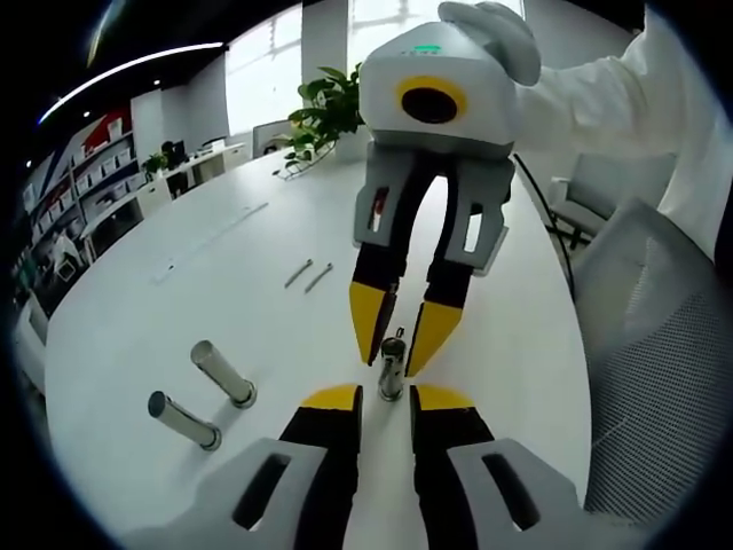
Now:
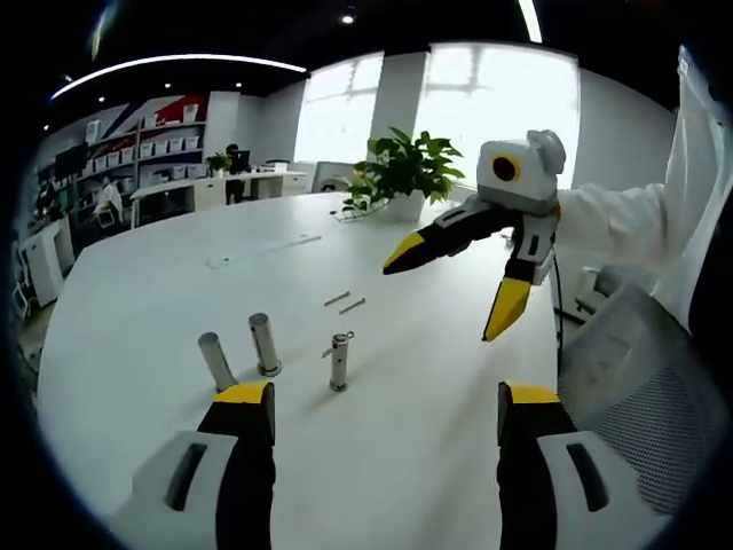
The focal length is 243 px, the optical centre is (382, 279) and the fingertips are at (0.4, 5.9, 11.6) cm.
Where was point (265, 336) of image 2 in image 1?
[217, 365]
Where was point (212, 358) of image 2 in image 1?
[170, 421]
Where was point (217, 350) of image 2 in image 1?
[171, 409]
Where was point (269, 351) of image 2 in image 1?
[231, 378]
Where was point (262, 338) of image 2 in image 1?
[215, 369]
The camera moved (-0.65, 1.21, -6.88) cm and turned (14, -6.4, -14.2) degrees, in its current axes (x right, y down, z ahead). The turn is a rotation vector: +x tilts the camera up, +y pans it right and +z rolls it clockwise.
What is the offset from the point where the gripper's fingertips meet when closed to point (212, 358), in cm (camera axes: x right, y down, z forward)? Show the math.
In image 1: (170, 421)
Lens distortion: too large to triangulate
Estimated depth ≈ 15.4 cm
Right of the camera ≈ -13.8 cm
Down from the camera ≈ 6.4 cm
From the fingertips = (right, down, depth) - fingertips = (-13.8, 6.4, 15.4) - (0.4, 5.9, 11.6) = (-14.2, 0.5, 3.8) cm
Between the fingers? no
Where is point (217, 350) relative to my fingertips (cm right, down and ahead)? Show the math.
In image 1: (171, 409)
Lens distortion: too large to triangulate
Estimated depth ≈ 15.7 cm
Right of the camera ≈ -13.4 cm
Down from the camera ≈ 5.8 cm
From the fingertips = (right, down, depth) - fingertips = (-13.4, 5.8, 15.7) - (0.4, 5.9, 11.6) = (-13.8, -0.1, 4.1) cm
Between the fingers? no
